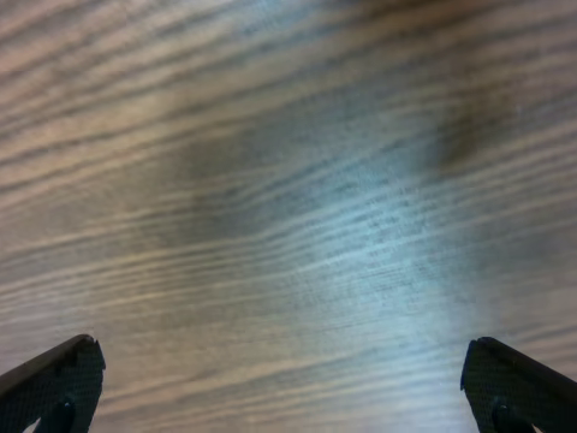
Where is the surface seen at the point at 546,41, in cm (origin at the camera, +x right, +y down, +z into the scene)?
(6.4, -4.4, 9.7)

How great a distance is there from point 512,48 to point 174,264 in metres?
0.133

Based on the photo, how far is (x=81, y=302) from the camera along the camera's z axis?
178 millimetres

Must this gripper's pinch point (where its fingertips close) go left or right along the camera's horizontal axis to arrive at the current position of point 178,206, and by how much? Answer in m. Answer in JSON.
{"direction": "left", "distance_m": 0.038}

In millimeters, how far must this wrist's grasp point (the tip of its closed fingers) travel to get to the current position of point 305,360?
90

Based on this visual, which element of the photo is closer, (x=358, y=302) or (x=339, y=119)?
(x=339, y=119)

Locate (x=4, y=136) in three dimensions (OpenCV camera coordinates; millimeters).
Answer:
(-100, -28, 134)

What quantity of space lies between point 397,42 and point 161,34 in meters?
0.065

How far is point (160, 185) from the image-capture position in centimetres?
13.6

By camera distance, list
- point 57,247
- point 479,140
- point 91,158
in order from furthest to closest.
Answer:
point 57,247 > point 91,158 > point 479,140

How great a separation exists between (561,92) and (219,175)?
101mm

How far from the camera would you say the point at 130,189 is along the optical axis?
139mm

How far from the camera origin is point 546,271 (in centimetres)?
13.4

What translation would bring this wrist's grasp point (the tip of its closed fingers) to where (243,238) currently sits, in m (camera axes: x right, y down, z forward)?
(-0.015, -0.026, 0.049)

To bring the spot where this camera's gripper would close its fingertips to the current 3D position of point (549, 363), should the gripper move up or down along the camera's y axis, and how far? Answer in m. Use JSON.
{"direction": "down", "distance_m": 0.025}

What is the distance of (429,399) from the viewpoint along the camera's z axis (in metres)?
0.182

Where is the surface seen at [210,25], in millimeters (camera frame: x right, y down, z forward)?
(-21, -52, 105)

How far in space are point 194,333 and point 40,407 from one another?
10.9 cm

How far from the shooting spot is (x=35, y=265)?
168 millimetres

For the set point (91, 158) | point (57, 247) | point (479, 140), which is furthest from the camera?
point (57, 247)

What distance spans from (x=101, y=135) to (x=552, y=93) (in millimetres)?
134

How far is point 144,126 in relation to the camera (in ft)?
0.408

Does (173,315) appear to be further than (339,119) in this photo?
Yes

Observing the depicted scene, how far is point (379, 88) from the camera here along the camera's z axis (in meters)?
0.108

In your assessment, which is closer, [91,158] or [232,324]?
[91,158]

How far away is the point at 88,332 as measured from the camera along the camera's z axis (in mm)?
190

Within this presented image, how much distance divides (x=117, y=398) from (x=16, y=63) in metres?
0.184
